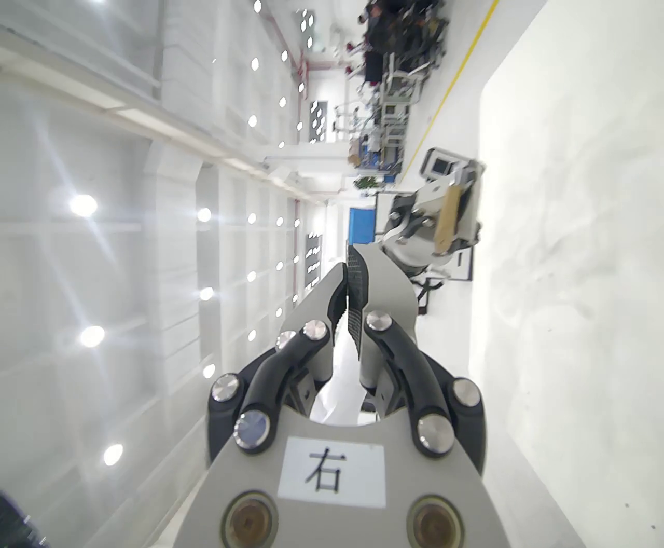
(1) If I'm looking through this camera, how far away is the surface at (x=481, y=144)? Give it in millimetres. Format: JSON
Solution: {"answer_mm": 464}
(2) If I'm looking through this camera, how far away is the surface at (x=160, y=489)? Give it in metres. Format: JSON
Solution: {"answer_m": 2.960}
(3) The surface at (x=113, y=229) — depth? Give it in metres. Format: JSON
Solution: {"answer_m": 2.545}
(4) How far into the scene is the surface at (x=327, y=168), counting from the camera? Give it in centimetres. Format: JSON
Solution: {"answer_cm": 485.4}
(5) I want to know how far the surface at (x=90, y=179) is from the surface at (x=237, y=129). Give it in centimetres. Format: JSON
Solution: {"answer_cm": 233.7}
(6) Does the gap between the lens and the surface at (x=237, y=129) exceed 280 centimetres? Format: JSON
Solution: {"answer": true}
